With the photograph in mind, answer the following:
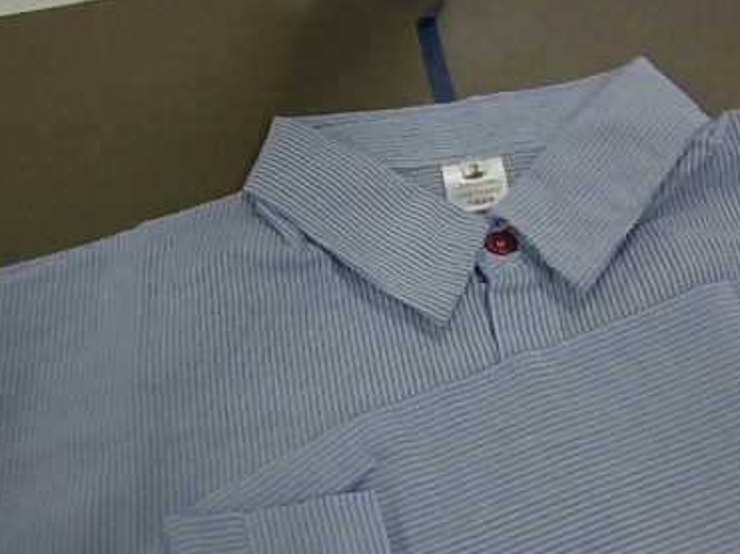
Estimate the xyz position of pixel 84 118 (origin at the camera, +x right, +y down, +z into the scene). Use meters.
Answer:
(-0.133, -0.074, 0.423)

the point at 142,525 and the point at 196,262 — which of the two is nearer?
the point at 142,525

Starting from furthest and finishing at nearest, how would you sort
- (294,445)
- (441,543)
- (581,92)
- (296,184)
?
(581,92) → (296,184) → (294,445) → (441,543)

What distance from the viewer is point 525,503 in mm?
318

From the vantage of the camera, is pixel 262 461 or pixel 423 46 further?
pixel 423 46

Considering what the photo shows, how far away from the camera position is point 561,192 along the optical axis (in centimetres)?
38.7

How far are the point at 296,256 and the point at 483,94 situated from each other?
11.9 cm

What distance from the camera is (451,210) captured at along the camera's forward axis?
0.387 meters

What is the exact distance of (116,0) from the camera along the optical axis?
0.466 m

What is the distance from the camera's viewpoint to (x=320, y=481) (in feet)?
1.065

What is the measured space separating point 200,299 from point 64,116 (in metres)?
0.127

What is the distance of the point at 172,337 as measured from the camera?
0.358 metres

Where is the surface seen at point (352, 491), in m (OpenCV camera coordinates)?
(-0.006, 0.075, 0.322)

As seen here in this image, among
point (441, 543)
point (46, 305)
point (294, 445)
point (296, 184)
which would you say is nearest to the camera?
point (441, 543)

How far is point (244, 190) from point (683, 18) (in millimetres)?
223

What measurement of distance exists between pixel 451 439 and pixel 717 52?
22.7 cm

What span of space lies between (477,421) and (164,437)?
114 mm

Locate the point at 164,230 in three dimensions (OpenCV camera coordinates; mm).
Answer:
(-87, -20, 386)

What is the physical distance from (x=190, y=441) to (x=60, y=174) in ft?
0.483

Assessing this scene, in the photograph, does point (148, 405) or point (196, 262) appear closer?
point (148, 405)

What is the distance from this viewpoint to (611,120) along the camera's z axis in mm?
401

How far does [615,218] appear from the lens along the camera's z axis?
37.6cm

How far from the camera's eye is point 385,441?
0.332 metres
